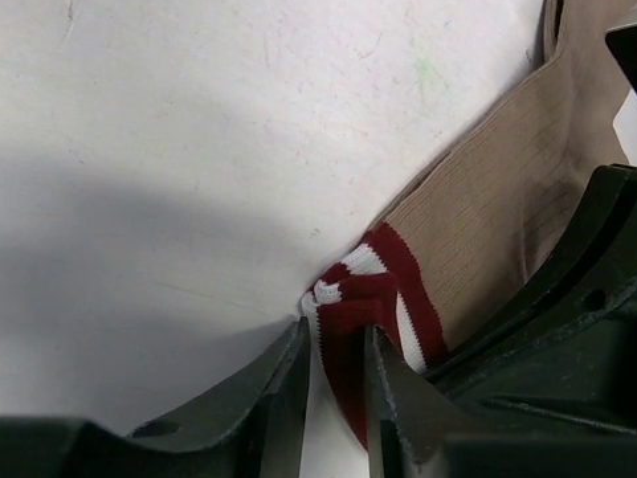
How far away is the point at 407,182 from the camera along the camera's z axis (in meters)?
0.175

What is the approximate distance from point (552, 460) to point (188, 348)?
0.377 ft

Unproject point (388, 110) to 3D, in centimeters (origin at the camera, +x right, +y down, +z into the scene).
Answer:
(2.2, -4.1, 16.6)

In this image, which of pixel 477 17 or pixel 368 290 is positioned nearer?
pixel 368 290

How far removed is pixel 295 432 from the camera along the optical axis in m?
0.132

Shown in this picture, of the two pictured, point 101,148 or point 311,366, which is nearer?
point 101,148

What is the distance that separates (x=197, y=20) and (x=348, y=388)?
0.113m

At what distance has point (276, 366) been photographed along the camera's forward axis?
0.110m

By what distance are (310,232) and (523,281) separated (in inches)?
4.30

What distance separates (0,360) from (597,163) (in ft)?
0.808

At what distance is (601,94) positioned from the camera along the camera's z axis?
0.777ft

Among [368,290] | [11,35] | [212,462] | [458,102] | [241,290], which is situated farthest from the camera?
[458,102]

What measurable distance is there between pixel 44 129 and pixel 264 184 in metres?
0.053

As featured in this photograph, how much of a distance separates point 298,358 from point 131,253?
4.7 centimetres

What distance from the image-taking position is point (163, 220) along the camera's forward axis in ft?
0.417

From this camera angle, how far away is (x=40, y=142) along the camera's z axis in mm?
110

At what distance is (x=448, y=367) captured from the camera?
171mm

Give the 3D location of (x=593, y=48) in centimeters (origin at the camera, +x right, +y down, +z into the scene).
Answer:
(12.3, -8.5, 22.7)

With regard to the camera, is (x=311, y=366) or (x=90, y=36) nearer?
(x=90, y=36)

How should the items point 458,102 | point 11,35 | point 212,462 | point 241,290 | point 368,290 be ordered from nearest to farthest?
point 212,462
point 11,35
point 241,290
point 368,290
point 458,102

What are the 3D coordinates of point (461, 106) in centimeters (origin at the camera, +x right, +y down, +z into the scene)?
(5.2, -4.8, 18.7)

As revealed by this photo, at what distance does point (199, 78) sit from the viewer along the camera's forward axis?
12.9 centimetres

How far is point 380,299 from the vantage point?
0.164 m
